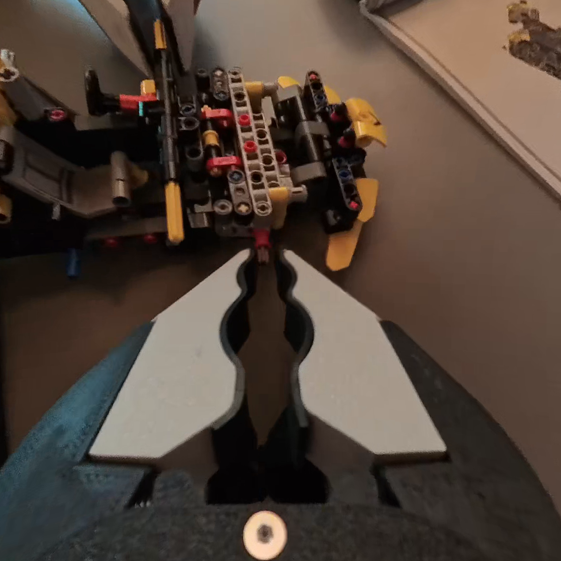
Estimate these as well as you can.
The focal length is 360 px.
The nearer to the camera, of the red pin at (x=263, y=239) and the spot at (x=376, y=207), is the red pin at (x=263, y=239).
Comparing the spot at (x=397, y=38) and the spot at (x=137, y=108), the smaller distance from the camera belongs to the spot at (x=137, y=108).
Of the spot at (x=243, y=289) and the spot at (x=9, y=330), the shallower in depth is the spot at (x=243, y=289).
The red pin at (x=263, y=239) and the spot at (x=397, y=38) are 0.17m apart.
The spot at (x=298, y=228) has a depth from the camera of 0.18m.
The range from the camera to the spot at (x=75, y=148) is 0.14m.
